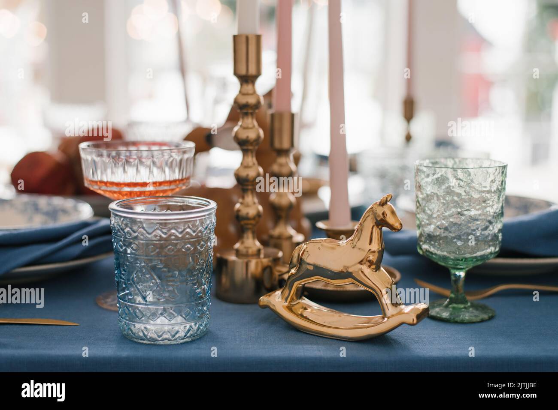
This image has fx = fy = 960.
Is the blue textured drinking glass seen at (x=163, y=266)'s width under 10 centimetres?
yes
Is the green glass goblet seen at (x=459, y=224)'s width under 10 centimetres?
yes
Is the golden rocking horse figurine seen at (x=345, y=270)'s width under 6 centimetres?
no
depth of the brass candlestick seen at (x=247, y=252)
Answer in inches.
The brass candlestick seen at (x=247, y=252) sits about 31.6 inches away.
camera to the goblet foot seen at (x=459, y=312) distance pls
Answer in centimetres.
76.5 centimetres or so.
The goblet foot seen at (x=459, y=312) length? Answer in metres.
Roughly 0.052 metres at its longest.
